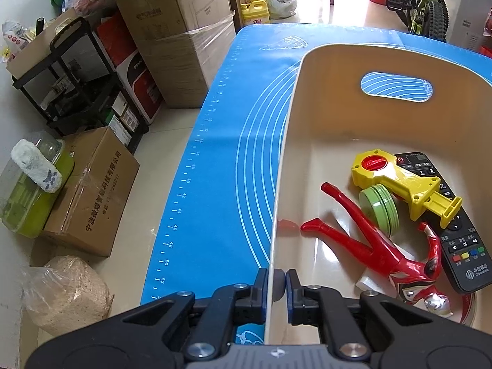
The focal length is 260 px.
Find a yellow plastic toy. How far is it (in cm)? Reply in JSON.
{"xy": [403, 183], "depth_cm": 20.8}
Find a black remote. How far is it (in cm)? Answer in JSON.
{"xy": [458, 242], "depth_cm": 18.0}
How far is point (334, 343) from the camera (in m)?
0.062
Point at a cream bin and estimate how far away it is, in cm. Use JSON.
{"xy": [452, 100], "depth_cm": 21.6}
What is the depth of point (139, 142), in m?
0.964
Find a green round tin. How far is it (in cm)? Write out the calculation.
Location: (378, 209)
Endpoints: (369, 219), (393, 199)
Apparent size = √((393 - 369)² + (219 - 199)²) = 31 px
Real size ≈ 2.6 cm
Distance = focal length × real size / apparent size = 260 × 2.6 / 31 = 21.8 cm
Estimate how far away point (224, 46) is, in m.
0.923
